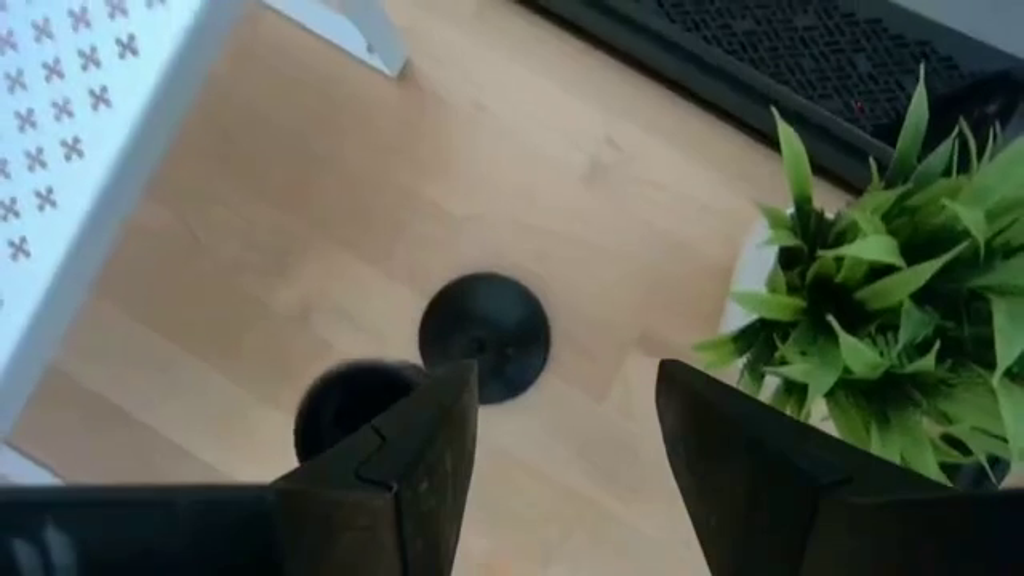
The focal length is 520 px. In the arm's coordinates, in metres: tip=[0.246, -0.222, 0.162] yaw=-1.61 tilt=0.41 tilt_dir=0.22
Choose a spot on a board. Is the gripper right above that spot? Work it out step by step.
Board: at (484, 335)
Spot straight below the gripper: (569, 338)
Gap right in the picture ≈ -0.045 m
Gap up in the picture ≈ 0.001 m
Picture right, in the arm's axes = (cos(yaw), sin(yaw)) = (cos(-1.61), sin(-1.61)) = (-0.039, -0.999)
Picture up, in the arm's axes = (-sin(yaw), cos(yaw)) = (0.999, -0.039)
Move = gap right * picture right + gap up * picture up = -0.045 * (-0.039, -0.999) + 0.001 * (0.999, -0.039) = (0.003, 0.045) m
Target = tip + move = (0.246, -0.222) + (0.003, 0.045) = (0.249, -0.177) m
Distance to move = sqrt(0.003^2 + 0.045^2) = 0.045 m
Lined up (within 0.02 m)? 0.045 >= 0.02, so no
